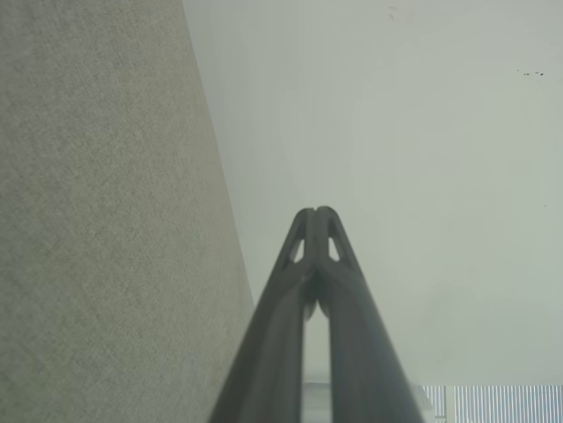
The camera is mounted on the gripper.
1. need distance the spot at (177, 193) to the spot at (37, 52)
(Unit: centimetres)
Roughly 14.3 centimeters.
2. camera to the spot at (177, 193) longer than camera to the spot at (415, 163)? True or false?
False.
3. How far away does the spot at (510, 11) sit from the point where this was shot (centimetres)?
Roughly 44.6 centimeters.
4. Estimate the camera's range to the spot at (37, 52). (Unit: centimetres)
Roughly 15.9 centimeters.
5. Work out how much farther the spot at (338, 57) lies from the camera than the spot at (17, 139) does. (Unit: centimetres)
Roughly 38.1 centimeters.
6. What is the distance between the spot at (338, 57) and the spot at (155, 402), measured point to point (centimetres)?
Roughly 51.7 centimeters.
